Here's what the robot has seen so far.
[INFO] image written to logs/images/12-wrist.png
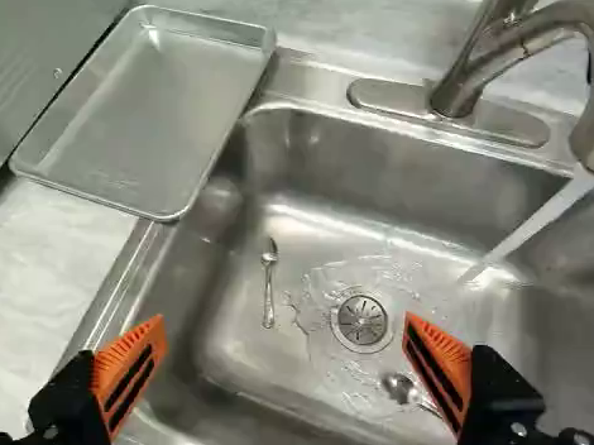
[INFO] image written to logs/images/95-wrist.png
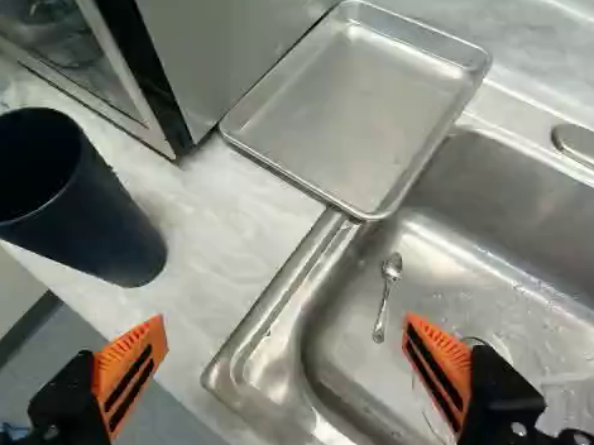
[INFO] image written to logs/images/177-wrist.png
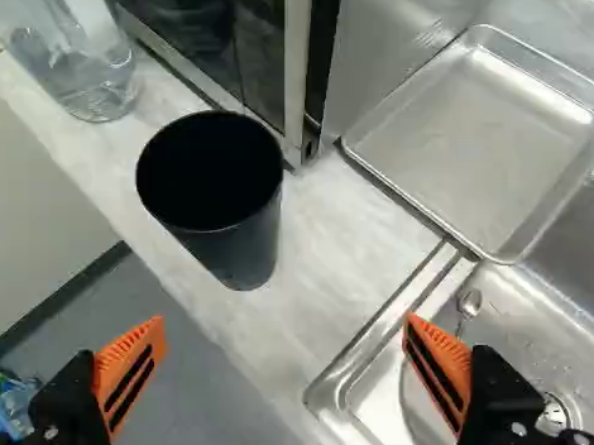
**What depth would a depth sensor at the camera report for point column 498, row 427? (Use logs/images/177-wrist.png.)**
It's roughly 103 mm from the lens.

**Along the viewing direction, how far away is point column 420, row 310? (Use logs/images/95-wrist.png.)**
It's 518 mm away.

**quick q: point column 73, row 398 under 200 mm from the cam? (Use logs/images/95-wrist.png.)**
Yes

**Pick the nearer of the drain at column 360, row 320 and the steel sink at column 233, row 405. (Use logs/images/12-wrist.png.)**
The steel sink, by the look of it.

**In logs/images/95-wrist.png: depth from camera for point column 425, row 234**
Around 558 mm.

